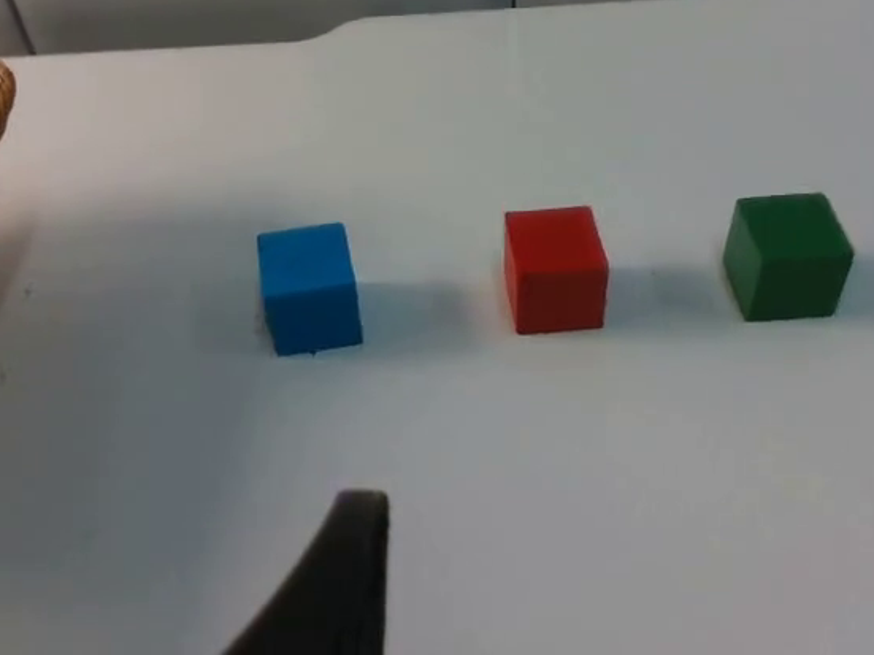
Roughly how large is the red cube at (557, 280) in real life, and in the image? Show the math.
True size ~ 6.8 cm
Edge pixels: (552, 210), (561, 331)
Apparent size = sqrt((561 - 552)**2 + (331 - 210)**2) = 121 px
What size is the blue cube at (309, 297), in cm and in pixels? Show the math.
True size ~ 6.9 cm
Edge pixels: (299, 229), (317, 351)
Apparent size = sqrt((317 - 299)**2 + (351 - 229)**2) = 123 px
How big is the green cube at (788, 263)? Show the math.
True size ~ 6.9 cm
Edge pixels: (784, 196), (792, 319)
Apparent size = sqrt((792 - 784)**2 + (319 - 196)**2) = 123 px
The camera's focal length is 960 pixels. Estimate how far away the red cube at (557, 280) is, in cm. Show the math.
Distance from the camera = focal length * true size / apparent size = 960 * 6.8 / 121 = 54.0 cm
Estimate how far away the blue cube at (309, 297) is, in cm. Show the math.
Distance from the camera = focal length * true size / apparent size = 960 * 6.9 / 123 = 53.9 cm
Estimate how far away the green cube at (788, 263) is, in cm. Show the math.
Distance from the camera = focal length * true size / apparent size = 960 * 6.9 / 123 = 53.9 cm
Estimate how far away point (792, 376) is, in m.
0.514
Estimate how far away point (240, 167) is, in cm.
65.4
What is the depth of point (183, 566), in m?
0.454
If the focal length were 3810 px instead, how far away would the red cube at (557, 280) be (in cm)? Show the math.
Distance from the camera = focal length * true size / apparent size = 3810 * 6.8 / 121 = 214.1 cm
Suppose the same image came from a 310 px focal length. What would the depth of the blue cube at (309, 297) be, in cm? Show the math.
Distance from the camera = focal length * true size / apparent size = 310 * 6.9 / 123 = 17.4 cm
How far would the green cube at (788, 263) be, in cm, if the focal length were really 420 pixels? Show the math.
Distance from the camera = focal length * true size / apparent size = 420 * 6.9 / 123 = 23.6 cm
